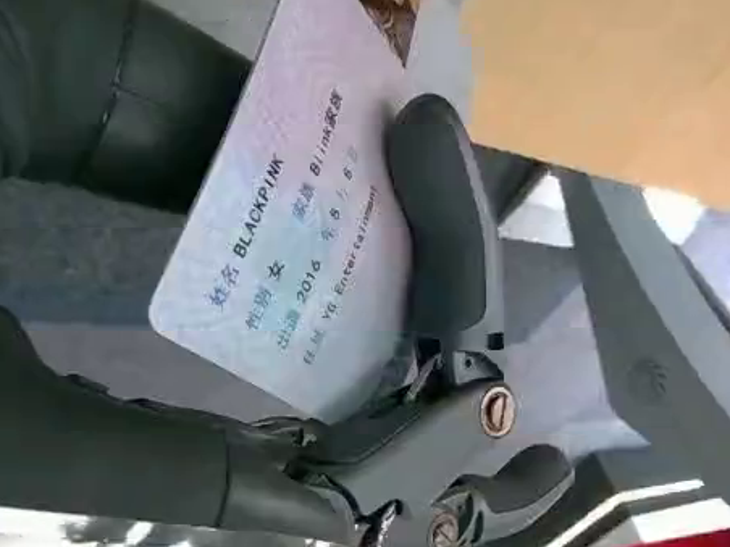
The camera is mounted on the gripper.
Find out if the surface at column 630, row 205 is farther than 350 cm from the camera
Nope
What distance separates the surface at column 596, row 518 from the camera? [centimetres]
Around 275 cm.
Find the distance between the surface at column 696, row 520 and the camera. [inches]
Looks like 106 in.
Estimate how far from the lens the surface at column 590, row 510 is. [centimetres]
Its depth is about 278 cm.
